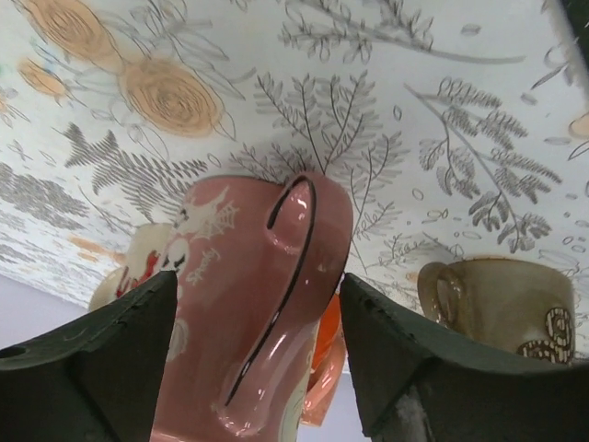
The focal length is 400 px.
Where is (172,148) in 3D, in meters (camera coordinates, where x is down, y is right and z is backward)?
(-0.033, -0.056, -0.177)

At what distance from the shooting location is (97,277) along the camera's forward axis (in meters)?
0.439

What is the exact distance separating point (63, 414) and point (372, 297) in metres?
0.078

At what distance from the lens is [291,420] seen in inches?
6.28

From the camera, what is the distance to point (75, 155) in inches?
7.94

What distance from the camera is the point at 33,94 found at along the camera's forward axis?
16.2 centimetres

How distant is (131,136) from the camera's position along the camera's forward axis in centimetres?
17.6

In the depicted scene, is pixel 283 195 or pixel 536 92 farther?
pixel 283 195

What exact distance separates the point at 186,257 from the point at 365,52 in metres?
0.107

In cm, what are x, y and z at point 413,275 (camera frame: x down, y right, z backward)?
(3.3, 7.0, -24.2)

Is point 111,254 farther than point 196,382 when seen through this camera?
Yes

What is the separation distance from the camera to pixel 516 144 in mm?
134

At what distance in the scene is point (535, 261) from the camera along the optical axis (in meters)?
0.196

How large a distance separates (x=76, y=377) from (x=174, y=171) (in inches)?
5.55

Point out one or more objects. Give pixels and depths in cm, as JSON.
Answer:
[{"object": "pink ghost-patterned mug", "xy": [238, 313], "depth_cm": 15.1}, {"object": "tan mug", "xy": [505, 299], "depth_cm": 19.1}]

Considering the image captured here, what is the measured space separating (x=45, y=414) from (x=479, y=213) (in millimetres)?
166

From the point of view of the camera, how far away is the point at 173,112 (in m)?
0.155

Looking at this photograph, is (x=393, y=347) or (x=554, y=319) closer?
(x=393, y=347)
